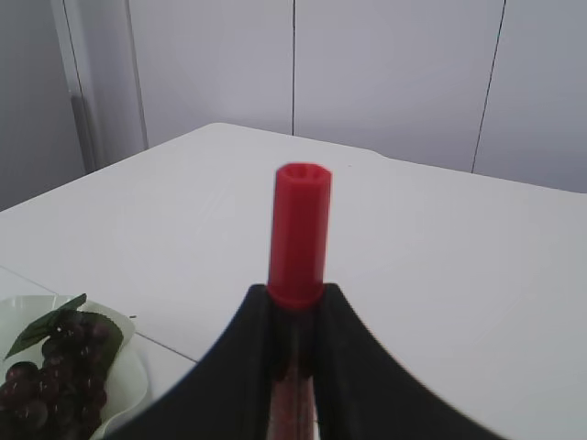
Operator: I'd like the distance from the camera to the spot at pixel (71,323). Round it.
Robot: Approximately 14 inches
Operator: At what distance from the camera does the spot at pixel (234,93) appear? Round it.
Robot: Approximately 44 inches
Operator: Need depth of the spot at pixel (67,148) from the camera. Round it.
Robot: Approximately 55 inches
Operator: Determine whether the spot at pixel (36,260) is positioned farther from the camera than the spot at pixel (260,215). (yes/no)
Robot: No
